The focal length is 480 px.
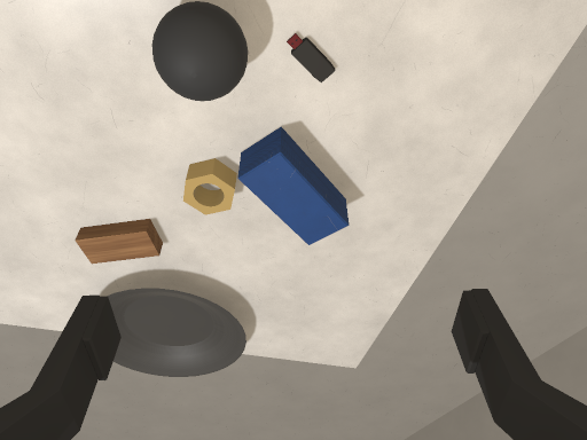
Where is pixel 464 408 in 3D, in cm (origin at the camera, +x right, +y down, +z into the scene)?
(26.7, 29.4, 74.3)

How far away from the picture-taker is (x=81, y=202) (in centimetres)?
41.1

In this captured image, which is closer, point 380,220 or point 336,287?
point 380,220

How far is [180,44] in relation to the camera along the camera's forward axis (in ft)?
0.858

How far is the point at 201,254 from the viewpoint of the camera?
1.503ft

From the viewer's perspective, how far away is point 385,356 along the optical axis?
591 millimetres

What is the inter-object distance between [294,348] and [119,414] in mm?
314

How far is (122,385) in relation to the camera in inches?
25.24

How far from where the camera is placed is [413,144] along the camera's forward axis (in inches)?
14.57

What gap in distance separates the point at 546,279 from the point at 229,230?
0.323 meters

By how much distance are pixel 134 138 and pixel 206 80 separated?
0.391ft

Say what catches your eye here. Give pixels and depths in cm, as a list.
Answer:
- ball (200, 50): 26.2 cm
- plate (174, 332): 54.4 cm
- plug (311, 57): 31.5 cm
- block (292, 187): 35.4 cm
- nut (206, 196): 39.5 cm

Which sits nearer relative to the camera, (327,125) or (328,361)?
(327,125)

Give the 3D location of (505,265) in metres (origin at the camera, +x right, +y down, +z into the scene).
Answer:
(0.209, 0.045, 0.471)

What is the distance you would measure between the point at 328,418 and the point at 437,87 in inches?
21.50

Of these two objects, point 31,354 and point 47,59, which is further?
point 31,354

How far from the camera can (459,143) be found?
369mm

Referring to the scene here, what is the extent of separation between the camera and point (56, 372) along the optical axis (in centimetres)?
10.8
